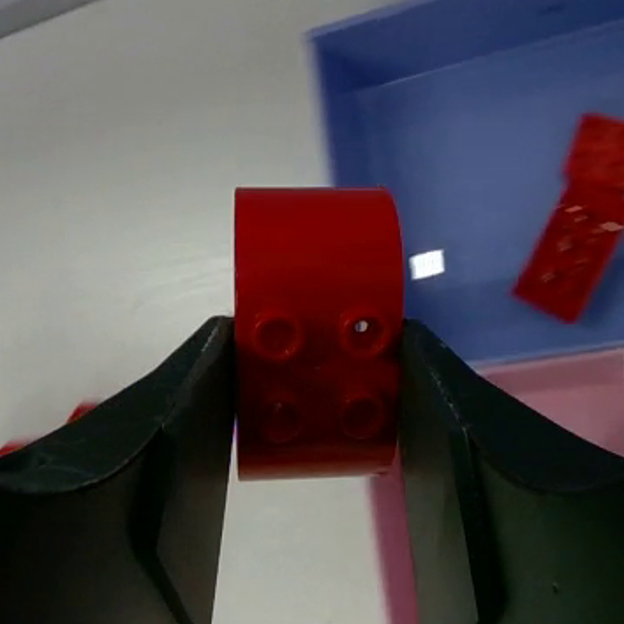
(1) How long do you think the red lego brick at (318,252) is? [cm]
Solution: 5.6
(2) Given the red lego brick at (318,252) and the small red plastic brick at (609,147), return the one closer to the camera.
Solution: red lego brick
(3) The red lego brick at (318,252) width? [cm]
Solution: 3.1
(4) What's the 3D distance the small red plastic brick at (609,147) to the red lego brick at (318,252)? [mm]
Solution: 241
